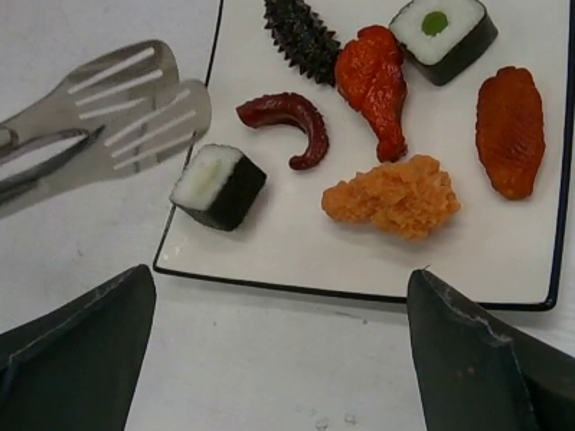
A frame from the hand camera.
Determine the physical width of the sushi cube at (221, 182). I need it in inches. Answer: 1.6 inches
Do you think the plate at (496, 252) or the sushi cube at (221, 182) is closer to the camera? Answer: the plate
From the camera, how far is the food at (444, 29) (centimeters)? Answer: 28.7 centimeters
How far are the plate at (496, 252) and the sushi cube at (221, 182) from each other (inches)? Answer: 5.7 inches
